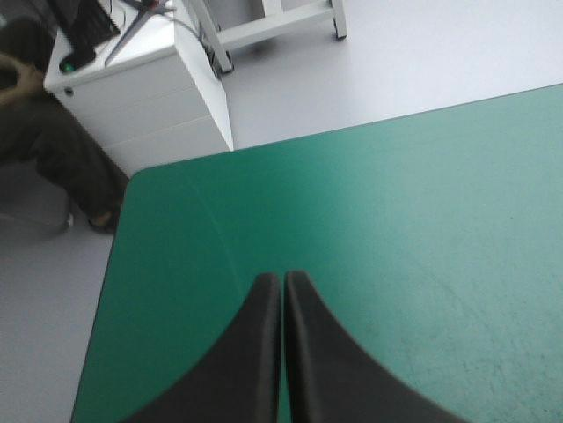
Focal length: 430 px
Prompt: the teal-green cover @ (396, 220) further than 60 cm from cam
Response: no

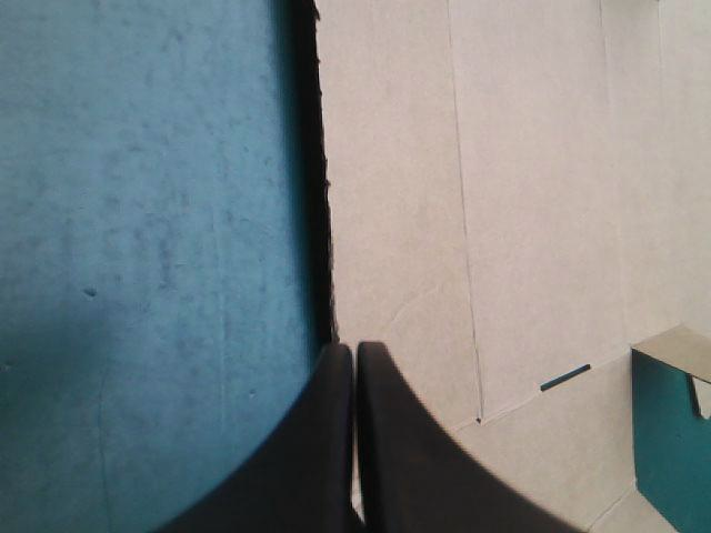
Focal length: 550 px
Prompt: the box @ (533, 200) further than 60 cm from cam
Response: no

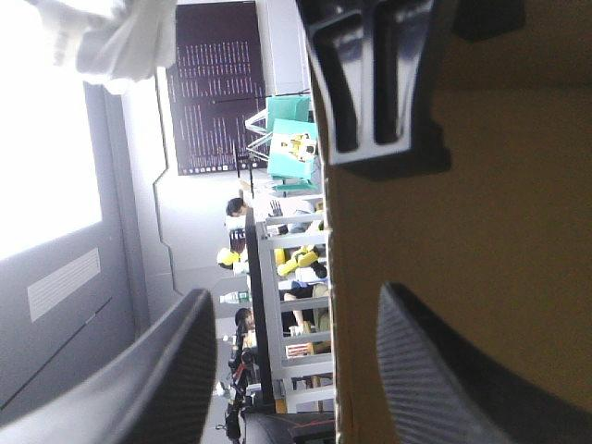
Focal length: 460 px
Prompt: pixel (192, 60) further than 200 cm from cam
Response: yes

